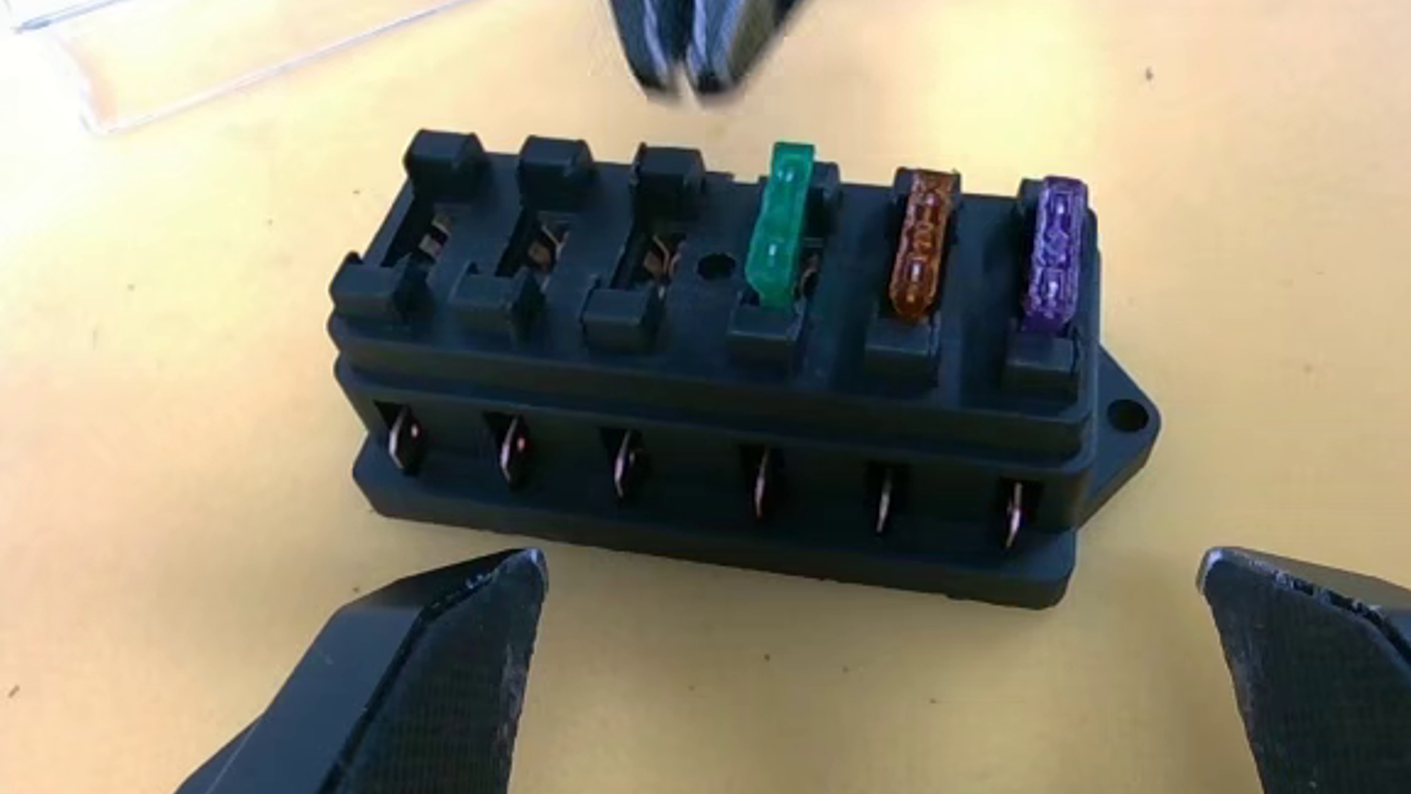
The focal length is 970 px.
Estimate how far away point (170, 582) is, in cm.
12.8
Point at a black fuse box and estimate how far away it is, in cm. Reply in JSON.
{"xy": [736, 383], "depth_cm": 10.6}
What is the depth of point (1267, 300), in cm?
14.0
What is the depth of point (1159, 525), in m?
0.122
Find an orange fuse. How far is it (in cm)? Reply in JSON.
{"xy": [919, 241], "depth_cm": 10.7}
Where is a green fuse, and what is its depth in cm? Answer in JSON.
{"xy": [785, 221], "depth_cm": 10.8}
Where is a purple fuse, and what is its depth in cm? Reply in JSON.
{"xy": [1052, 246], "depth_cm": 10.4}
